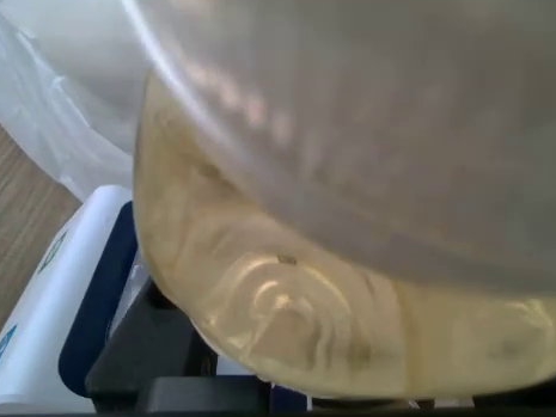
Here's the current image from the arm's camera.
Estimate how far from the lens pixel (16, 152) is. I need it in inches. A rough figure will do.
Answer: about 8 inches
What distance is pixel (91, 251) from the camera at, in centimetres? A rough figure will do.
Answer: about 14 centimetres
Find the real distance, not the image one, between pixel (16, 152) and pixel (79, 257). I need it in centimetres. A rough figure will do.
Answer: about 12 centimetres
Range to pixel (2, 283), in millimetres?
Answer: about 169 millimetres
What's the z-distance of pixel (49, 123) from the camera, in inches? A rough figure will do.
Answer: about 8 inches
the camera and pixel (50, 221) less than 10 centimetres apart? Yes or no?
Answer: no
